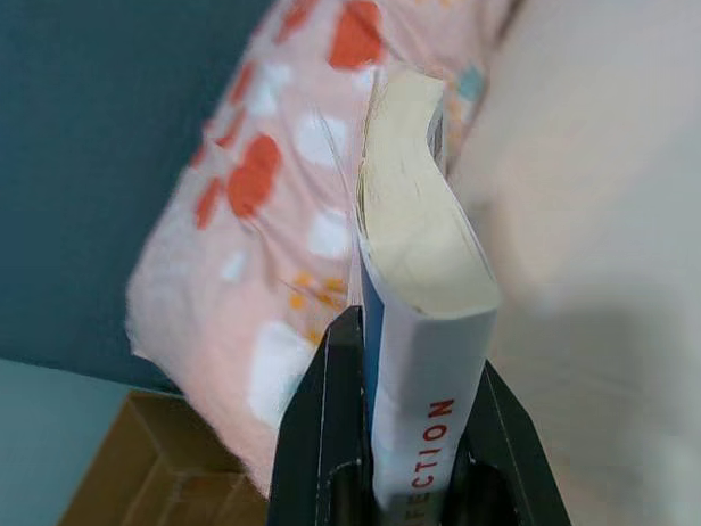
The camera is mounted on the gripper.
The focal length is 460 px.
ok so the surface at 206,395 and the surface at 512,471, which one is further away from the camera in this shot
the surface at 206,395
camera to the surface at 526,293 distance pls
30.9cm
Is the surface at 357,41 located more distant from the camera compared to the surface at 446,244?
yes
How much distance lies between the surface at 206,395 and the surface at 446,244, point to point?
35.3cm
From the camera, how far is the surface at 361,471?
6.3cm
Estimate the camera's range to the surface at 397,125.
8.2cm
